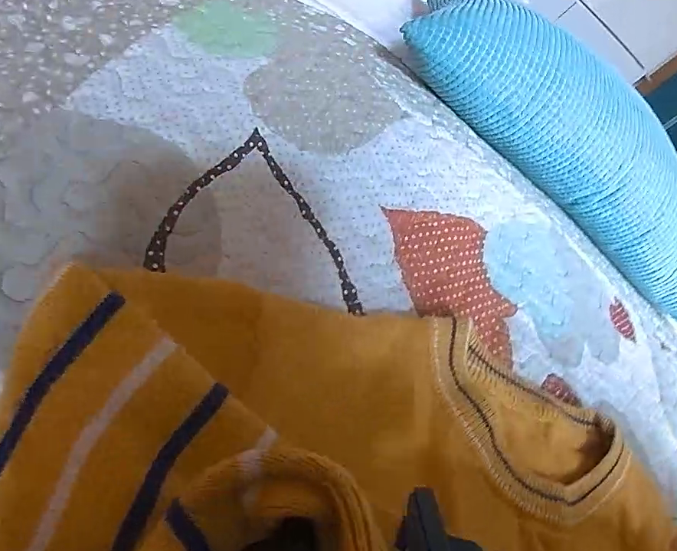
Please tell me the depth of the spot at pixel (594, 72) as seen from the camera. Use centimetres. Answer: 35.5
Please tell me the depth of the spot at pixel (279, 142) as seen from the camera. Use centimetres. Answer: 23.7
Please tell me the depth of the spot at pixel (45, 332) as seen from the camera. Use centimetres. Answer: 11.2
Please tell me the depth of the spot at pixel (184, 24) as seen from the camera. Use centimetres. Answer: 24.9
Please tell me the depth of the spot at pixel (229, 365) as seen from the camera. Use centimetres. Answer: 14.9
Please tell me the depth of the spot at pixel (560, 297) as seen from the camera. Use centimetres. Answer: 31.2
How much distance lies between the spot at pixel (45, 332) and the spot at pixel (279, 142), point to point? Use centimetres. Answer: 15.7
